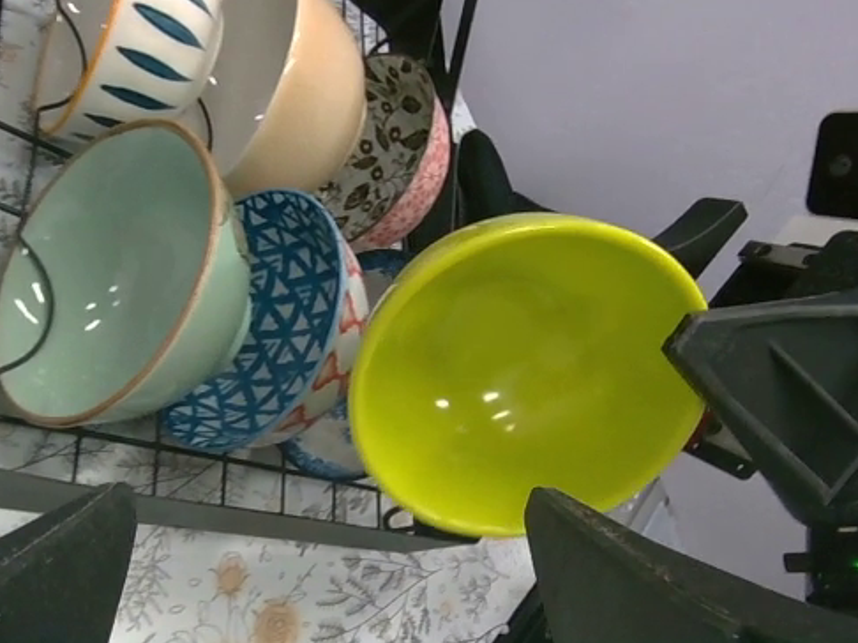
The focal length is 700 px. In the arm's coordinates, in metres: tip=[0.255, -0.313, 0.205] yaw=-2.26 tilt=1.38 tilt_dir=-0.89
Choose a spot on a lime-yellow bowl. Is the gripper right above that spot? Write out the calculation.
Lime-yellow bowl: at (512, 373)
Going straight down, the gripper lands at: (4, 599)
Error right in the image ≈ 0.096 m
Error up in the image ≈ 0.070 m
Image right, in the arm's axes = (cos(yaw), sin(yaw)) = (cos(-2.26), sin(-2.26)) = (-0.636, -0.772)
Image up, in the arm's axes = (-sin(yaw), cos(yaw)) = (0.772, -0.636)
Move = error right × image right + error up × image up = 0.096 × (-0.636, -0.772) + 0.070 × (0.772, -0.636) = (-0.007, -0.119) m
Target = tip + move = (0.255, -0.313) + (-0.007, -0.119) = (0.248, -0.432) m
Distance to move = √((-0.007)² + (-0.119)²) = 0.119 m
Lined up (within 0.02 m)? 0.119 ≥ 0.02, so no
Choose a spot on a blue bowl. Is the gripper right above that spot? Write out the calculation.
Blue bowl: at (288, 226)
Going straight down, the gripper lands at: (4, 599)
Error right in the image ≈ 0.059 m
Error up in the image ≈ 0.161 m
Image right, in the arm's axes = (cos(yaw), sin(yaw)) = (cos(-2.26), sin(-2.26)) = (-0.636, -0.772)
Image up, in the arm's axes = (-sin(yaw), cos(yaw)) = (0.772, -0.636)
Move = error right × image right + error up × image up = 0.059 × (-0.636, -0.772) + 0.161 × (0.772, -0.636) = (0.087, -0.148) m
Target = tip + move = (0.255, -0.313) + (0.087, -0.148) = (0.342, -0.461) m
Distance to move = √(0.087² + (-0.148)²) = 0.172 m
Lined up (within 0.02 m)? 0.172 ≥ 0.02, so no
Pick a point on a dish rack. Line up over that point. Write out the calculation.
Dish rack: at (308, 527)
Going straight down, the gripper lands at: (4, 599)
Error right in the image ≈ 0.105 m
Error up in the image ≈ 0.039 m
Image right, in the arm's axes = (cos(yaw), sin(yaw)) = (cos(-2.26), sin(-2.26)) = (-0.636, -0.772)
Image up, in the arm's axes = (-sin(yaw), cos(yaw)) = (0.772, -0.636)
Move = error right × image right + error up × image up = 0.105 × (-0.636, -0.772) + 0.039 × (0.772, -0.636) = (-0.037, -0.106) m
Target = tip + move = (0.255, -0.313) + (-0.037, -0.106) = (0.218, -0.419) m
Distance to move = √((-0.037)² + (-0.106)²) = 0.112 m
Lined up already (within 0.02 m)? 0.112 ≥ 0.02, so no
